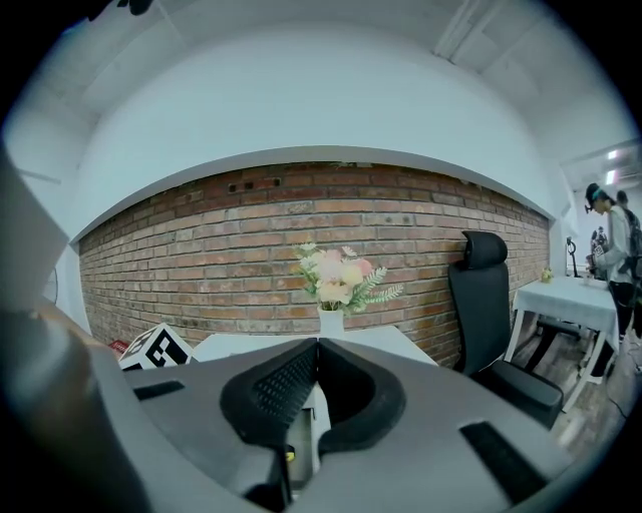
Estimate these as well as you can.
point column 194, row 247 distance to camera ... 534 millimetres
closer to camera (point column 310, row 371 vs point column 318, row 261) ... point column 310, row 371
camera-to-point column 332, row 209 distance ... 559 millimetres
